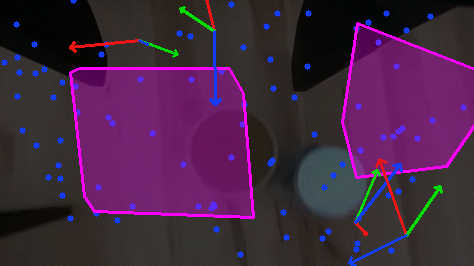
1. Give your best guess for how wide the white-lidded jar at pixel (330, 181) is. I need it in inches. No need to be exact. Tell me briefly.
I'd put it at 2 inches.
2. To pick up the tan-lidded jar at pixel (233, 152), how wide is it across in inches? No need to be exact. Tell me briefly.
I'd estimate 2 inches.
